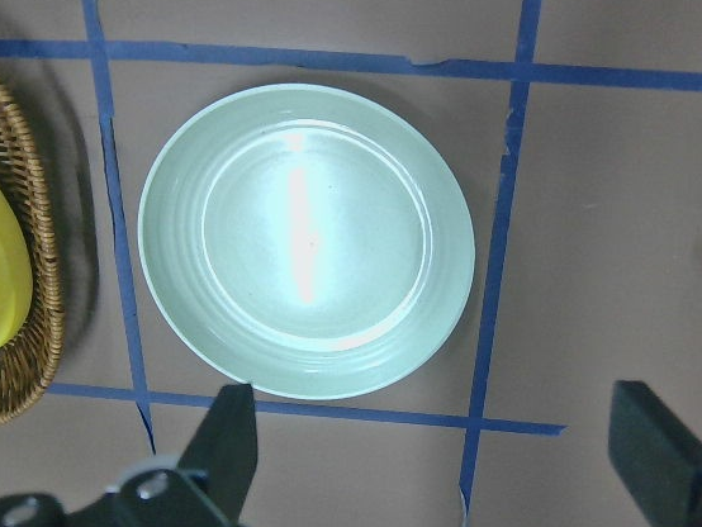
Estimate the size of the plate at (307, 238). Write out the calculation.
Physical span ≈ 19.6 cm
Edge pixels: (140, 241), (473, 241)
Span in pixels = 473 − 140 = 333 px
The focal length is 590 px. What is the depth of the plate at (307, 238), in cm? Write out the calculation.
Depth = focal length × physical span ÷ span in pixels = 590 × 19.6 ÷ 333 = 34.7 cm
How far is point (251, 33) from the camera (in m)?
0.32
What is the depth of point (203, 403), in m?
0.42
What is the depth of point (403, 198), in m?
0.35
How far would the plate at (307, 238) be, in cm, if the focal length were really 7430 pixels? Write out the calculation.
Depth = focal length × physical span ÷ span in pixels = 7430 × 19.6 ÷ 333 = 437.3 cm
